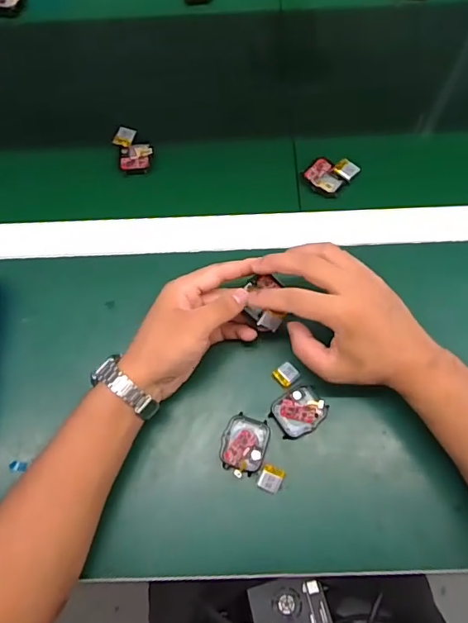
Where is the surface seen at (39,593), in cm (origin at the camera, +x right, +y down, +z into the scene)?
(-13.9, 20.1, 34.2)

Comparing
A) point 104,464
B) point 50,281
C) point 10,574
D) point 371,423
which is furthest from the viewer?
point 50,281

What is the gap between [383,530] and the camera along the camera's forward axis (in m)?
0.397

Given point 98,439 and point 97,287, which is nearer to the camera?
point 98,439

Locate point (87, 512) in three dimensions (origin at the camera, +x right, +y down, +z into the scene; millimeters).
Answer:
(-114, 157, 373)

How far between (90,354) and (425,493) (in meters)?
0.325

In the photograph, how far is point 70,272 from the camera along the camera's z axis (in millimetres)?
474

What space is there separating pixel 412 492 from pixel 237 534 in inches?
5.90

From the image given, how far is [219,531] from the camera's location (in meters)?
0.400

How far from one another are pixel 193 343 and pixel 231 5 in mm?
466

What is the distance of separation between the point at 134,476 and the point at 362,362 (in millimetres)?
215

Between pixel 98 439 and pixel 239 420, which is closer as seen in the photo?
pixel 98 439

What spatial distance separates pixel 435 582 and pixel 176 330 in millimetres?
931

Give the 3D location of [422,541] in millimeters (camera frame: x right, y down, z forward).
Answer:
(152, 186, 388)

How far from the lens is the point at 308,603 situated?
46.9 centimetres

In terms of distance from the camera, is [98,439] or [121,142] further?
[121,142]

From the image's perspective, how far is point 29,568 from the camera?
1.101 feet

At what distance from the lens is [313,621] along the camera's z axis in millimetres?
461

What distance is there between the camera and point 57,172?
2.385 ft

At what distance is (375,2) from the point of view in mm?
613

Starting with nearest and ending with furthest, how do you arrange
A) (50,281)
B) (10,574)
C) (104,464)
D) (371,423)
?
1. (10,574)
2. (104,464)
3. (371,423)
4. (50,281)

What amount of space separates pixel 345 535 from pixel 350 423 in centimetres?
9.1

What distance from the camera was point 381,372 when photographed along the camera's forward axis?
373 millimetres
